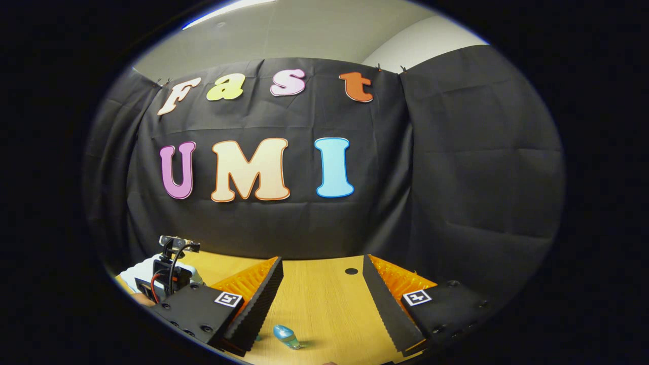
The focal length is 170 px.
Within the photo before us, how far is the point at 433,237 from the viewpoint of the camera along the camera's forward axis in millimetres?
668

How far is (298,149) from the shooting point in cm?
72.9

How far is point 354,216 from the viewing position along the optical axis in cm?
76.3

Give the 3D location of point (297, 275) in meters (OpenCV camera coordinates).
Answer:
(-0.113, 0.427, 0.591)

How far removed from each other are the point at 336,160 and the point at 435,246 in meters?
0.72

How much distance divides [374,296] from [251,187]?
2.248ft

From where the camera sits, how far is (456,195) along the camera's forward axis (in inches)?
22.56

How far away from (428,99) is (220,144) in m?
1.17

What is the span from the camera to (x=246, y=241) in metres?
0.68

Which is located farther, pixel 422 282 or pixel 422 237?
pixel 422 237

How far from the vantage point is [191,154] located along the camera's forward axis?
1.865 ft

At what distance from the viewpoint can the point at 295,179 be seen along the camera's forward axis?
0.72 m

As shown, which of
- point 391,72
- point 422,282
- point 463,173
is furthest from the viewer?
point 391,72

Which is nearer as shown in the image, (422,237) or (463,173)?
(463,173)

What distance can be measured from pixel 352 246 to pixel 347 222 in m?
0.16

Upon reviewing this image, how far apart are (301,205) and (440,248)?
2.444 feet

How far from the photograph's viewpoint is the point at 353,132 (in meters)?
0.78

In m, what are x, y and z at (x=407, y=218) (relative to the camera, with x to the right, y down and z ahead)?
(0.486, 0.206, 0.847)

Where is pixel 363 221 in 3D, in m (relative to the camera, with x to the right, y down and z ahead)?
(0.198, 0.194, 0.780)

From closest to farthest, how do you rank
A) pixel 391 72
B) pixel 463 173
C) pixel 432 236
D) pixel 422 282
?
pixel 422 282
pixel 463 173
pixel 432 236
pixel 391 72

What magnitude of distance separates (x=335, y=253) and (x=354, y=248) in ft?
0.34

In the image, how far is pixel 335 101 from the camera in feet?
2.52

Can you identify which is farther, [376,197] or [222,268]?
[376,197]
